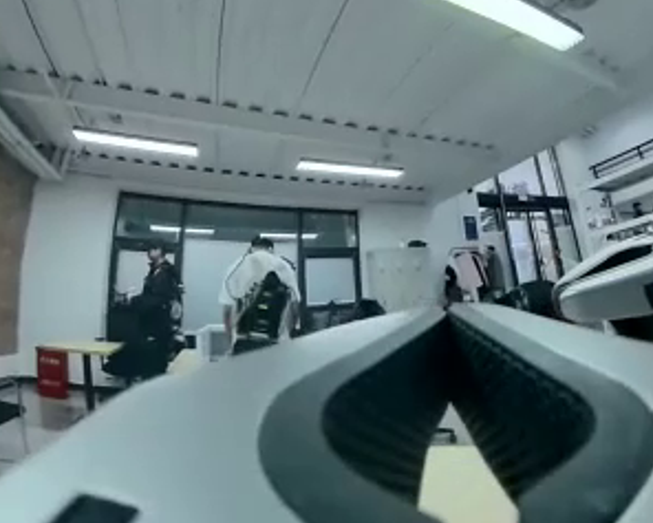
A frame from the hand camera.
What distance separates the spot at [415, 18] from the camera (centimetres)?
Approximately 174.5 cm.

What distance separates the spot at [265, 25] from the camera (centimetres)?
Approximately 194.0 cm.

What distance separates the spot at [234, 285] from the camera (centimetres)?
Approximately 235.2 cm.

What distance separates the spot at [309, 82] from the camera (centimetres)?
Approximately 262.0 cm.

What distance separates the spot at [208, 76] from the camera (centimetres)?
Approximately 256.5 cm.

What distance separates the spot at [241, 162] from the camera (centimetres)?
Approximately 454.2 cm.

